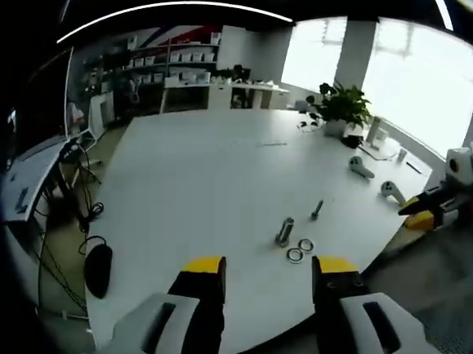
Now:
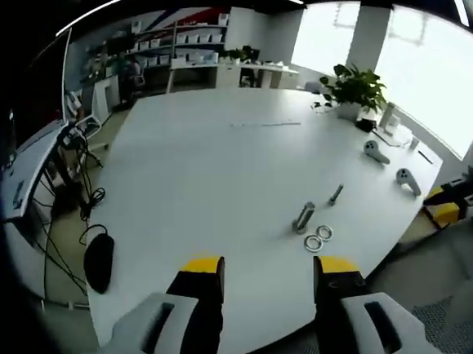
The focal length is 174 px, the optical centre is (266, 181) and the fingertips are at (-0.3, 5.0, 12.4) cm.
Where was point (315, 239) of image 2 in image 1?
[297, 251]
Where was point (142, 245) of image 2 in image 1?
[139, 255]
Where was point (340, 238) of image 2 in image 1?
[322, 250]
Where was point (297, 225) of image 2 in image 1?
[280, 239]
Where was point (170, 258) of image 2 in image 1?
[165, 267]
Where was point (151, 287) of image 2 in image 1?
[150, 290]
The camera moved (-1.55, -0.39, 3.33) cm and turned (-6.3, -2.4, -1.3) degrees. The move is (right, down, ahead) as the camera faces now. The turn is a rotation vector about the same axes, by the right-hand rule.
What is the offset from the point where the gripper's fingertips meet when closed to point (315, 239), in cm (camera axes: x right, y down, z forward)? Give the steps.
Same point in image 1: (297, 251)
Lens distortion: small
Without the rotation = (297, 251) rotated by (6.3, 2.4, 1.3) degrees = (302, 231)
Disparity in x = 302 - 315 = -13 px
Pixels from centre = 302 - 266 = 36 px
Depth = (focal length × move right - pixels from centre × move ahead) / disparity = (174 × (-1.55) - 36 × 3.33) / (-13) = (-269.7 - 119.88) / (-13) = -389.58 / (-13) = 30.0 cm
Right of the camera ≈ 9.0 cm
Down from the camera ≈ 10.7 cm
From the fingertips = (right, down, depth) - fingertips = (9.0, 10.7, 30.0) - (-0.3, 5.0, 12.4) = (9.3, 5.7, 17.6) cm
If I closed now, would that point be between the fingertips? no
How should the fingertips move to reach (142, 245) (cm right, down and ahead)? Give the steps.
Same point in image 1: (139, 255)
Lens distortion: too large to triangulate
Depth ≈ 22.9 cm
Right of the camera ≈ -21.5 cm
Down from the camera ≈ 11.2 cm
From the fingertips = (right, down, depth) - fingertips = (-21.5, 11.2, 22.9) - (-0.3, 5.0, 12.4) = (-21.2, 6.2, 10.5) cm
If I closed now, would that point be between the fingertips? no
